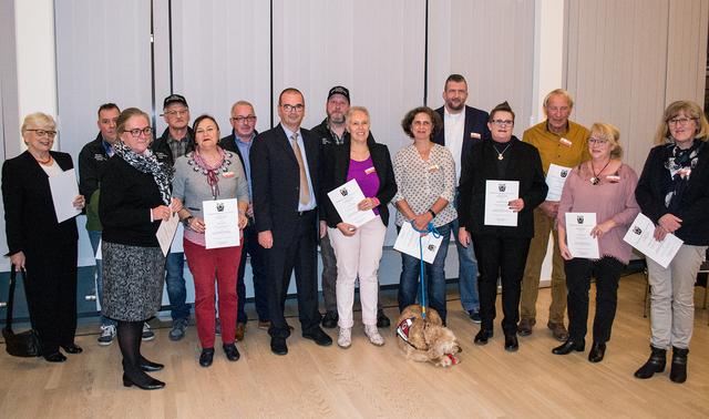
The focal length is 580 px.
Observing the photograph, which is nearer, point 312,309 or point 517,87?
point 312,309

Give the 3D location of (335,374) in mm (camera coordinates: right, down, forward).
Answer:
(-116, 983, 3482)

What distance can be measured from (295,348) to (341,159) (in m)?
1.31

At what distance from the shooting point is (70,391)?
3234 millimetres

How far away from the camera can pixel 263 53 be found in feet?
16.1

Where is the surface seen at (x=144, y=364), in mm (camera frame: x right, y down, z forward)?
(-1272, 936, 3531)

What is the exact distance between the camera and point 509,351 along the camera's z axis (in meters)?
3.87

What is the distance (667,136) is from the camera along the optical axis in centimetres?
338

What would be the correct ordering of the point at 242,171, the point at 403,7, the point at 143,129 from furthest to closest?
1. the point at 403,7
2. the point at 242,171
3. the point at 143,129

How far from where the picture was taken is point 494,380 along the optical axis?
3.39 metres

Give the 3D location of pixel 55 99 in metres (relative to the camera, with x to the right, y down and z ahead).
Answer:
(-2.25, -0.83, 4.39)

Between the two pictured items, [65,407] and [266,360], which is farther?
[266,360]

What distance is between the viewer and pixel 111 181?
2.97 meters

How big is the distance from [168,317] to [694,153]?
385 cm

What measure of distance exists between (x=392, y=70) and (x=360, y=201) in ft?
6.61

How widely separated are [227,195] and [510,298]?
196 centimetres

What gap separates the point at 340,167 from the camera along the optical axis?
3.78m

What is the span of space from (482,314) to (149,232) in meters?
2.27

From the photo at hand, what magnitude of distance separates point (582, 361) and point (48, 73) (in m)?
4.25

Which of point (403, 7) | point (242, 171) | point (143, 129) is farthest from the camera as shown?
point (403, 7)

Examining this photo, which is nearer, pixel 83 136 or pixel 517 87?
pixel 83 136

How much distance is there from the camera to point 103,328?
13.4 ft

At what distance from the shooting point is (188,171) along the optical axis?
3.41 meters
